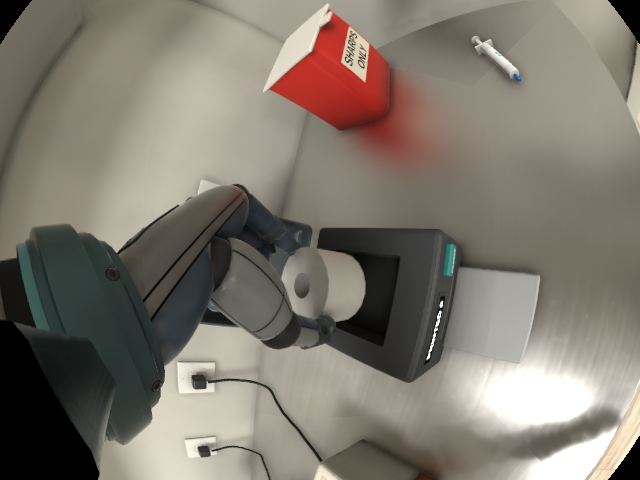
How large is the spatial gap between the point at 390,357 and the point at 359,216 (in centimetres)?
20.6

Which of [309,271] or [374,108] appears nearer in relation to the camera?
[309,271]

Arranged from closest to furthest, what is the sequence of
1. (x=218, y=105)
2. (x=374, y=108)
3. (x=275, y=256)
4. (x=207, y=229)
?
(x=207, y=229), (x=275, y=256), (x=374, y=108), (x=218, y=105)

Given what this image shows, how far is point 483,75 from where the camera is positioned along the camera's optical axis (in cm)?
18.8

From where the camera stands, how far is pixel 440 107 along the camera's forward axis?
241mm

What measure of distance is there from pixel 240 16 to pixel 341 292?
0.672 meters

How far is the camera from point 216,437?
1.229 feet

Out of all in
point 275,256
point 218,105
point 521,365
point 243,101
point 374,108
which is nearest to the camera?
point 521,365

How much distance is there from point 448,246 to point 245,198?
152mm

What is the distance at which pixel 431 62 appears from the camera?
254mm

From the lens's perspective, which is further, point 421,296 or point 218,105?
point 218,105

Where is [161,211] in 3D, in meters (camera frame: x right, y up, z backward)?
(-0.280, 0.050, -0.329)

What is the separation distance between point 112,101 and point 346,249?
48.7cm

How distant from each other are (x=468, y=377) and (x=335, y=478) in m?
0.184

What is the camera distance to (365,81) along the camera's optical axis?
270 mm

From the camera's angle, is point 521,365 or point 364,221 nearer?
point 521,365

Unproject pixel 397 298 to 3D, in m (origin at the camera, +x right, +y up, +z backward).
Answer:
(0.064, -0.048, -0.174)

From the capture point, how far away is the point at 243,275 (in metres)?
0.078

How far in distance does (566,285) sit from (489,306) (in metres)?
0.084

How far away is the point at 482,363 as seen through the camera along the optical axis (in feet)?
0.519

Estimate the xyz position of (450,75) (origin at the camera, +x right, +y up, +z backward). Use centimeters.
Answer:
(19.0, 24.0, -22.8)

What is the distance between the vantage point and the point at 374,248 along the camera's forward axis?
0.202m

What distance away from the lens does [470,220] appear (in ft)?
0.660
